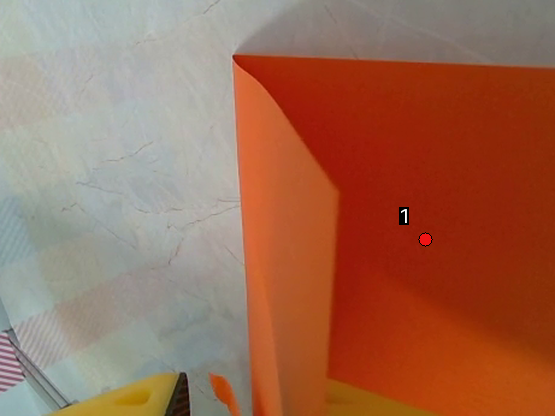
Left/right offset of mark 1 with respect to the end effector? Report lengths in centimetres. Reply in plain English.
3.9cm to the right, more or less.

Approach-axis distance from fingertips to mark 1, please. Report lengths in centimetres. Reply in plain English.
Estimated 1.7cm.

